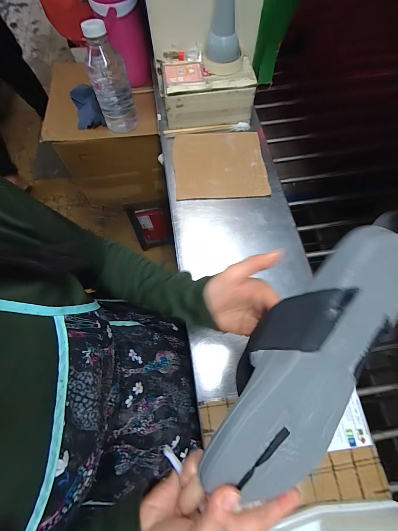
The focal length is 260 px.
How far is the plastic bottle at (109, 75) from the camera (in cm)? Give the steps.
Endpoints: (89, 19), (127, 132)
Real size ≈ 28.9 cm
Apparent size = sqrt((127 - 89)^2 + (132 - 19)^2) = 119 px
Depth = focal length * real size / apparent size = 260 * 28.9 / 119 = 63.1 cm
